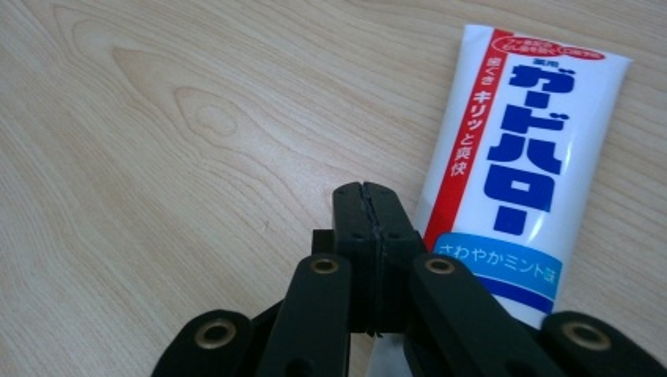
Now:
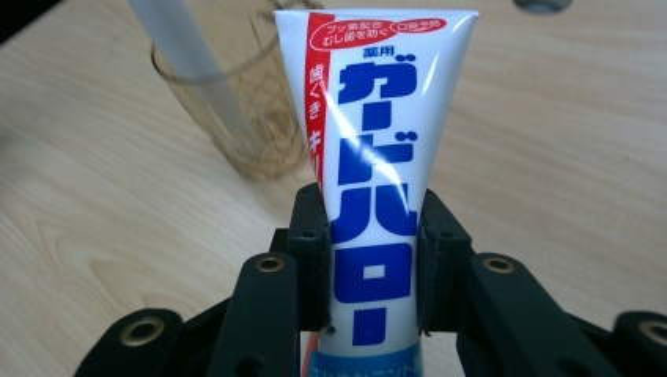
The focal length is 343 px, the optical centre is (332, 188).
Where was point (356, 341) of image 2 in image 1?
moved
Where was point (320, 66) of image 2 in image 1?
moved
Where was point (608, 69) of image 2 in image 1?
out of view
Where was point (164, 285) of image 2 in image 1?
[201, 76]
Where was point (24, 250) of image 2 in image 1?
[35, 32]
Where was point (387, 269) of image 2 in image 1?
moved
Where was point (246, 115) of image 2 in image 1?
out of view
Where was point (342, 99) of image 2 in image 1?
moved
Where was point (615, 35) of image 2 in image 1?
out of view
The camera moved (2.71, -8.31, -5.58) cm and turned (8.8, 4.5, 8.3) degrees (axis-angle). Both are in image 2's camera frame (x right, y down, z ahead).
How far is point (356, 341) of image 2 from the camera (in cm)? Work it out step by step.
Match in image 1: it moved, so can't triangulate
Depth by eye: about 8.0 cm
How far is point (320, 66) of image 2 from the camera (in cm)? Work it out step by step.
Match in image 1: it moved, so can't triangulate
Depth by eye: about 8.7 cm
